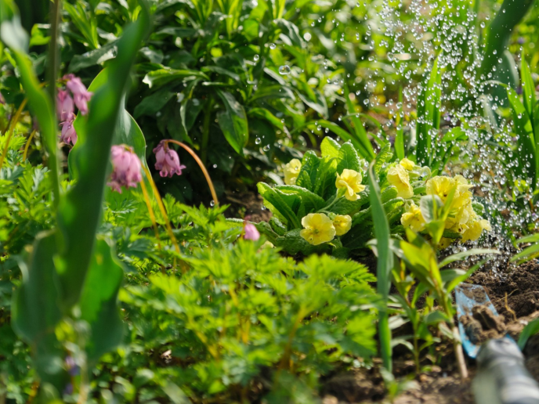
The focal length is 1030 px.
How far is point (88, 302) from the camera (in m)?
0.64
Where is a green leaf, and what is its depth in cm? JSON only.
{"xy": [95, 169], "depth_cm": 61.4}
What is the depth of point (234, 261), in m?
0.69
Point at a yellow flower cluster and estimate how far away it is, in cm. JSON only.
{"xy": [457, 209], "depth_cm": 82.8}
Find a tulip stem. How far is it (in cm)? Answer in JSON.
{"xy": [56, 54], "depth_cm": 61.6}
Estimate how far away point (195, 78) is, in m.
0.97
